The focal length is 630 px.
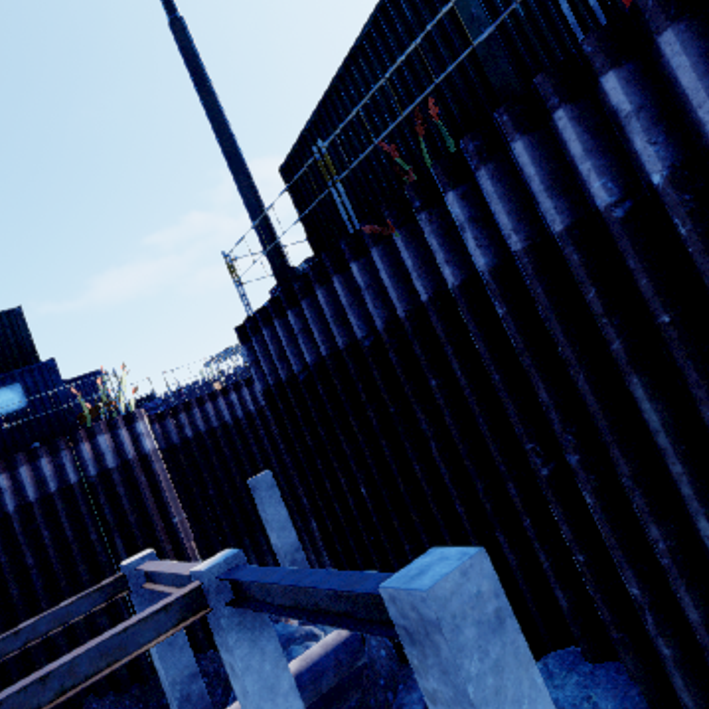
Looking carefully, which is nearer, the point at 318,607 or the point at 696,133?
the point at 696,133

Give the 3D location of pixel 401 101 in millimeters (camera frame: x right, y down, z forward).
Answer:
(637, -3413, 8140)

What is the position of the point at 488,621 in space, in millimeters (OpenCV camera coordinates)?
(944, 1833, 4647)

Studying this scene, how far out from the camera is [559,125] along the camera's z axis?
201 inches

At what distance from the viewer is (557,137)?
5287 millimetres

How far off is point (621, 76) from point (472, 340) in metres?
3.15

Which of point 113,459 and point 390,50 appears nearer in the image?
point 390,50

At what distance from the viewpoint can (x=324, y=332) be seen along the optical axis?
361 inches

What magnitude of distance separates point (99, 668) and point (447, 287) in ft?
20.3

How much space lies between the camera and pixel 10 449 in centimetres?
1857

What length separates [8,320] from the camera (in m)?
21.6

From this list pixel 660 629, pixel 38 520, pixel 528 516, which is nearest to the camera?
pixel 660 629

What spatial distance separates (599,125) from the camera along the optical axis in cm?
499

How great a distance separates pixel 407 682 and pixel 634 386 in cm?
648

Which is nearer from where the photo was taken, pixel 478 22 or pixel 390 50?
pixel 478 22

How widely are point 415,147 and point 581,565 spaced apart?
5.34m

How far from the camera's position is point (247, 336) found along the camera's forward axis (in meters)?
11.3

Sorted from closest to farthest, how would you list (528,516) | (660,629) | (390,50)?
(660,629)
(528,516)
(390,50)

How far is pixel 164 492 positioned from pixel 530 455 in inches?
536

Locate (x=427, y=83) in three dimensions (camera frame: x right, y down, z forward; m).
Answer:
(0.91, -3.39, 7.54)

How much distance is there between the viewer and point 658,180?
15.3ft

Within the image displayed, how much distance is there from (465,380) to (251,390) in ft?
59.4

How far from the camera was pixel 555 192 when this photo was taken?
5.43m
